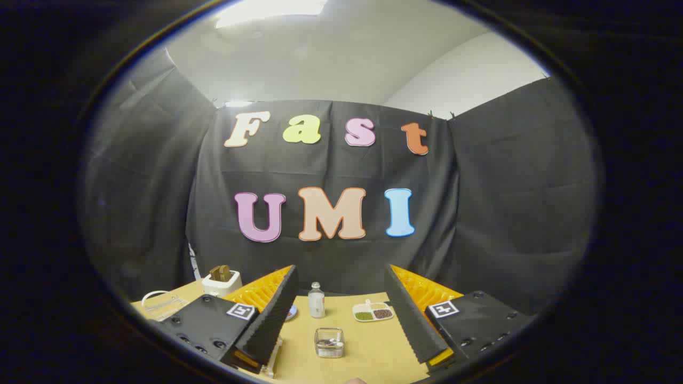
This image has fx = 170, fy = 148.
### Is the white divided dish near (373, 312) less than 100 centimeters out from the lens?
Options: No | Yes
Yes

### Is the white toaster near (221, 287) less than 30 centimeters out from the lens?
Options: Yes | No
No

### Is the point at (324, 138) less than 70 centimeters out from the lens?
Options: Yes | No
No

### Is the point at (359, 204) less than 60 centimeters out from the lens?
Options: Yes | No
No

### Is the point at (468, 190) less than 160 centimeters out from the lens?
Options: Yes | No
Yes

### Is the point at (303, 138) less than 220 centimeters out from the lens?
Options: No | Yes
Yes

